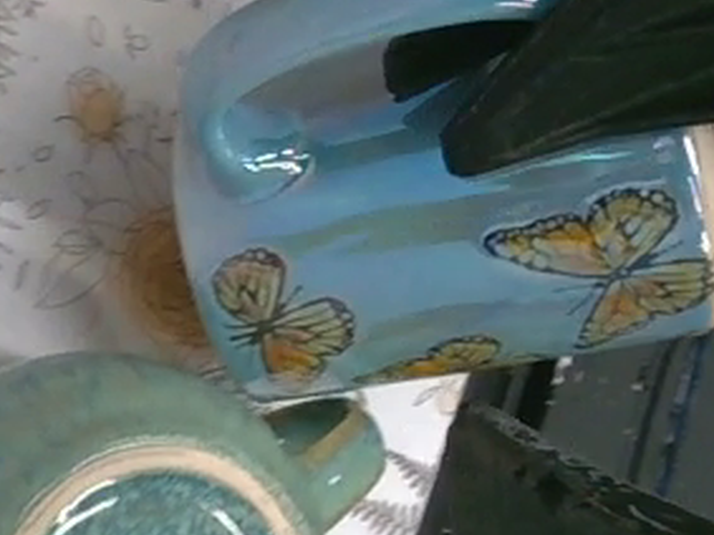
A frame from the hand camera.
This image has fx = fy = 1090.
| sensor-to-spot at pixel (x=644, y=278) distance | 0.24m. |
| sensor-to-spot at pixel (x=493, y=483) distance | 0.13m. |
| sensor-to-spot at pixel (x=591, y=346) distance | 0.25m. |
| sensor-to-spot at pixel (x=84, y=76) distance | 0.30m. |
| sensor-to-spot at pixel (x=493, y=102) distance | 0.21m. |
